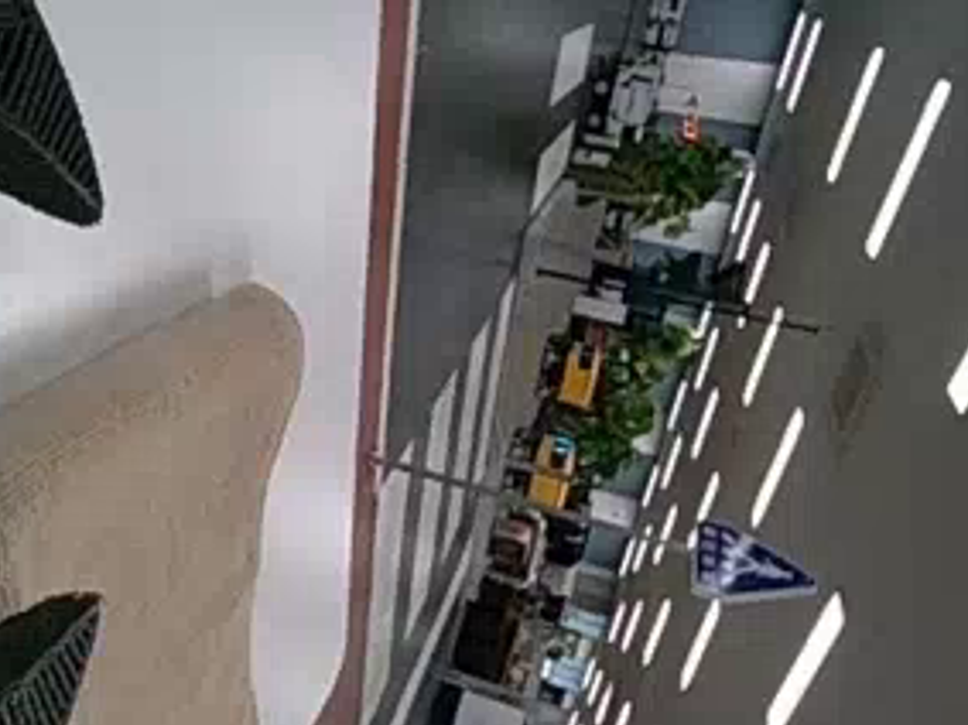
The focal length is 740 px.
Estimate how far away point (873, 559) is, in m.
4.34
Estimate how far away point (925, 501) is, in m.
3.87
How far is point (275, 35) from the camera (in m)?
0.34
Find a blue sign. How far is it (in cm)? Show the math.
Pixel: (743, 572)
Edges: (692, 562), (791, 562)
Size in pixels = 791 − 692 = 99 px
True size ≈ 43.8 cm
Distance = focal length × true size / size in pixels = 740 × 43.8 / 99 = 327.4 cm
